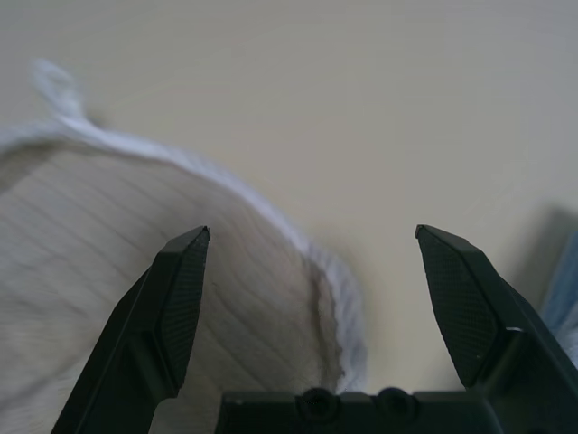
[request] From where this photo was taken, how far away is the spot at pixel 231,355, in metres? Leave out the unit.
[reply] 0.162
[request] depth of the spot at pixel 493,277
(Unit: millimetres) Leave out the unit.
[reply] 89
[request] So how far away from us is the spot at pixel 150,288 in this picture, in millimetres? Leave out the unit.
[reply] 87
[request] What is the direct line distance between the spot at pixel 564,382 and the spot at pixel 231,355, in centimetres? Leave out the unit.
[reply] 12.6
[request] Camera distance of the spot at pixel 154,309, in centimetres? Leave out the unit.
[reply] 8.1
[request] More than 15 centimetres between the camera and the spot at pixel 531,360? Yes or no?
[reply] No
